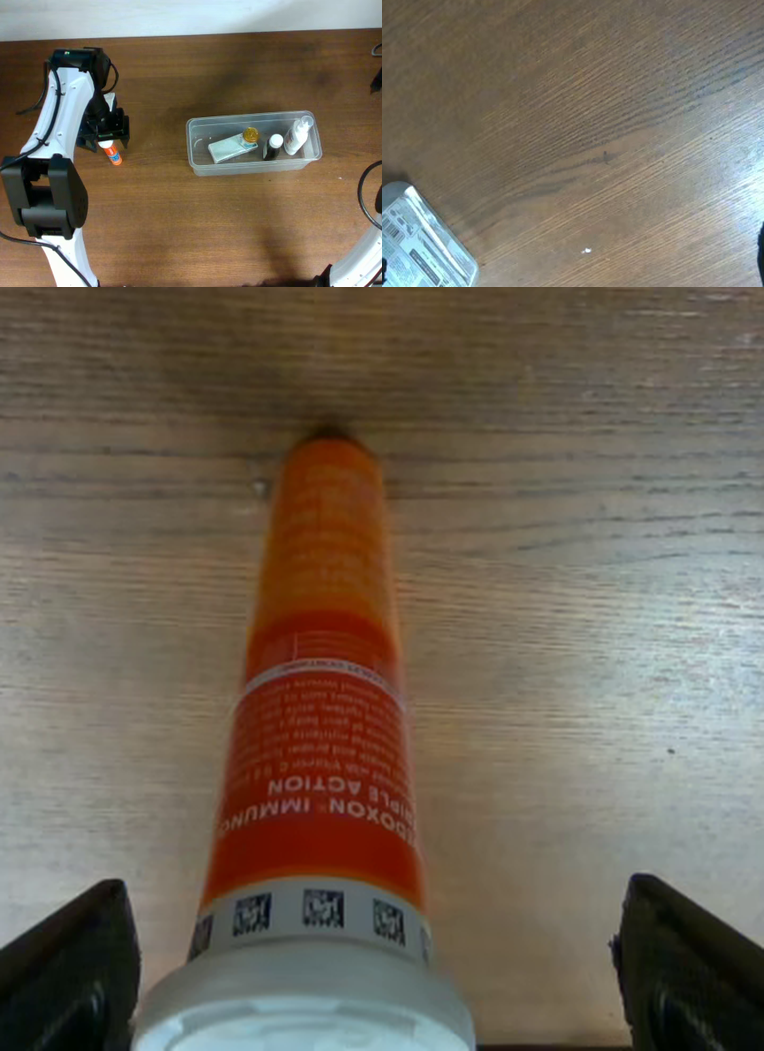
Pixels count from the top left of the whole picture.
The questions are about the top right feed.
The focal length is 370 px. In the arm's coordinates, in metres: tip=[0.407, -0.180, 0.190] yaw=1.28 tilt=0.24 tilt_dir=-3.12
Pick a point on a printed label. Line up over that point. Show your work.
Printed label: pixel (423, 249)
Where the gripper would land: (571, 102)
Offset right in the picture ≈ -0.104 m
Offset up in the picture ≈ -0.102 m
Picture right, in the arm's axes = (cos(yaw), sin(yaw)) = (cos(1.28), sin(1.28)) = (0.287, 0.958)
Picture up, in the arm's axes = (-sin(yaw), cos(yaw)) = (-0.958, 0.287)
Move = offset right × picture right + offset up × picture up = -0.104 × (0.287, 0.958) + (-0.102) × (-0.958, 0.287) = (0.068, -0.129) m
New position = tip + move = (0.407, -0.180) + (0.068, -0.129) = (0.475, -0.309) m
Length of the move = √(0.068² + (-0.129)²) = 0.146 m
Already lined up (within 0.02 m)? 0.146 ≥ 0.02, so no
